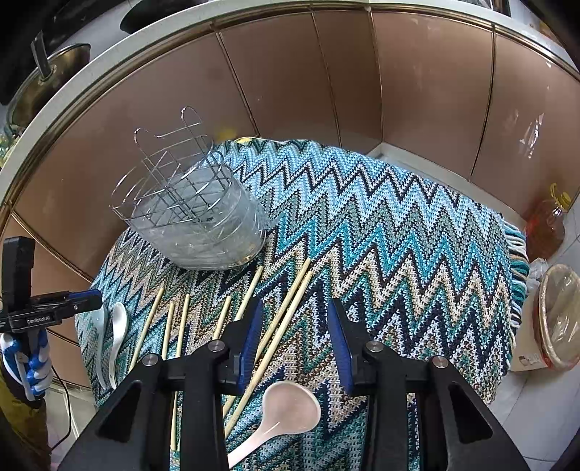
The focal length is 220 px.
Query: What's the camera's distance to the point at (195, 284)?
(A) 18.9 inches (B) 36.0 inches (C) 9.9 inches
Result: C
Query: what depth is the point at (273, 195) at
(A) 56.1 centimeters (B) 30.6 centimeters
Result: B
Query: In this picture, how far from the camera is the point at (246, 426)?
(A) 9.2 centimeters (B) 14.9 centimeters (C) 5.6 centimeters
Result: B
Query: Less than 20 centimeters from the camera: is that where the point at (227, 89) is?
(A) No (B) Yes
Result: A
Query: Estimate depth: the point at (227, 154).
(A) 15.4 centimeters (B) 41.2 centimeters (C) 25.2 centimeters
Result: B
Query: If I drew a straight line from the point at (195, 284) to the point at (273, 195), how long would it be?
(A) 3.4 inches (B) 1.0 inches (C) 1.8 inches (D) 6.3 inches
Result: D
